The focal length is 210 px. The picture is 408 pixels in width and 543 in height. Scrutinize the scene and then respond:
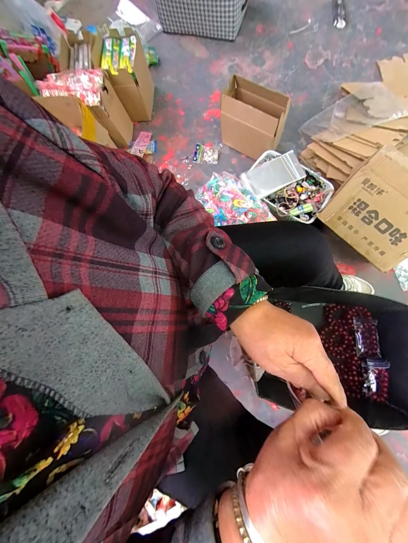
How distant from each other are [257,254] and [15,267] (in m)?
0.348

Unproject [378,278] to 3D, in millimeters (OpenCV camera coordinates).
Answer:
(641, 19, 743)

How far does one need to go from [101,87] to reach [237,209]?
2.323 feet

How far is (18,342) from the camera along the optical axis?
0.122m

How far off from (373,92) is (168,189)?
3.463ft

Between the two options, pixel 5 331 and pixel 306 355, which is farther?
pixel 306 355

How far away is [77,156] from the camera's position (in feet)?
0.485

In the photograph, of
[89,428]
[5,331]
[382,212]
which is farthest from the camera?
[382,212]

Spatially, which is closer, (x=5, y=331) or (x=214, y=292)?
(x=5, y=331)

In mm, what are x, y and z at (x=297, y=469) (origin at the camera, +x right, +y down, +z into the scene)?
(65, 134, 157)

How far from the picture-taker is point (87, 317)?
15.6 cm

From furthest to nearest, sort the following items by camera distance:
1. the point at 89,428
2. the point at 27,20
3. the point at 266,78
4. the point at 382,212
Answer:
the point at 27,20 → the point at 266,78 → the point at 382,212 → the point at 89,428

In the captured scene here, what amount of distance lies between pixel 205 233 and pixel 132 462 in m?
0.205

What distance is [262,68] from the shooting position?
35.48 inches

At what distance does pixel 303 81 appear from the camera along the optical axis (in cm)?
86.5

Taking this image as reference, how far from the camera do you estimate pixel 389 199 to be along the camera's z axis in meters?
0.568

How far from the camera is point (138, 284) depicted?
0.203m

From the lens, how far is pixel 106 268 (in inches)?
7.25

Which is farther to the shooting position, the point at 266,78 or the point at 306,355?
the point at 266,78

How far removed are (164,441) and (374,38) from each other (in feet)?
5.623

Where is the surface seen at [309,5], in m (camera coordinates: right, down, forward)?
(0.549, -1.385, 0.928)

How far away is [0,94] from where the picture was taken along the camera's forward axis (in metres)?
0.120

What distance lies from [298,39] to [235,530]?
159.3 centimetres
